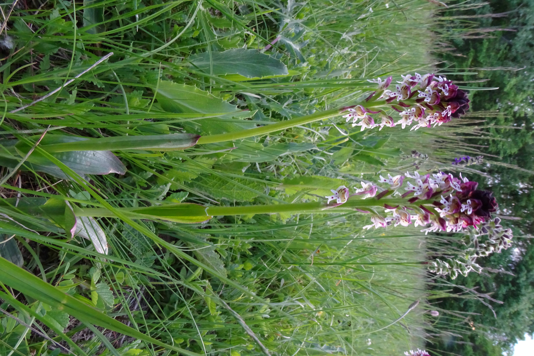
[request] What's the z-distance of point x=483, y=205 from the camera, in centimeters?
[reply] 14.5 cm
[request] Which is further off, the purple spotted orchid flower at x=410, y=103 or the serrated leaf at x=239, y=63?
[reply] the serrated leaf
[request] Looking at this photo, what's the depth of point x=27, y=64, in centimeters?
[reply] 17.3 cm
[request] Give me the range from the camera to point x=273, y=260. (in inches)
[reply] 11.0 in
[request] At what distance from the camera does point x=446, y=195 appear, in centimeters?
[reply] 14.3 cm
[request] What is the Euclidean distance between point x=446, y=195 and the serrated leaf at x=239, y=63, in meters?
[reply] 0.133 m
